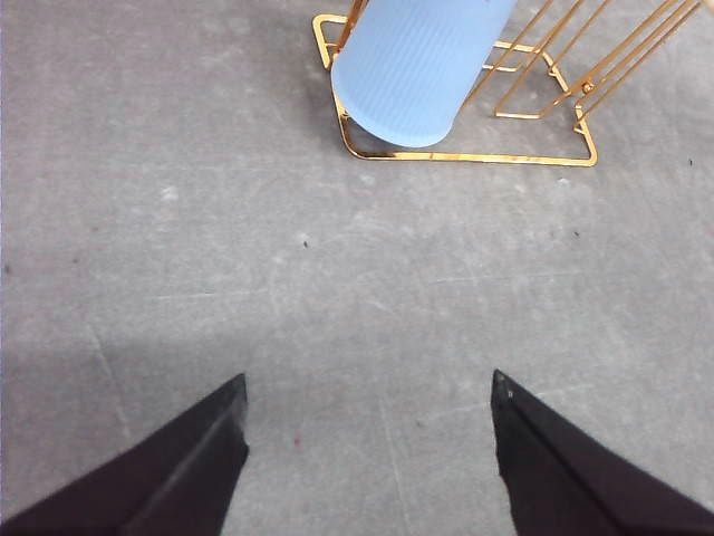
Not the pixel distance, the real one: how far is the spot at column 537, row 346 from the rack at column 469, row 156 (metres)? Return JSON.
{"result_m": 0.150}
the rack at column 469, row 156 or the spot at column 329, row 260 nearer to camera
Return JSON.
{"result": "spot at column 329, row 260"}
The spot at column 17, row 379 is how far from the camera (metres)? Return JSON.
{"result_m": 0.224}
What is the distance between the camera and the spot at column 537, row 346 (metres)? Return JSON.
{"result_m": 0.334}
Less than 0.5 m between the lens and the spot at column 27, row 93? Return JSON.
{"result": true}
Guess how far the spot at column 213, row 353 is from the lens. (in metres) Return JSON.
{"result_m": 0.259}
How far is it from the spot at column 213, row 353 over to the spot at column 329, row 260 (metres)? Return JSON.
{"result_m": 0.087}
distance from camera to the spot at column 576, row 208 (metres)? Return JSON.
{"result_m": 0.406}
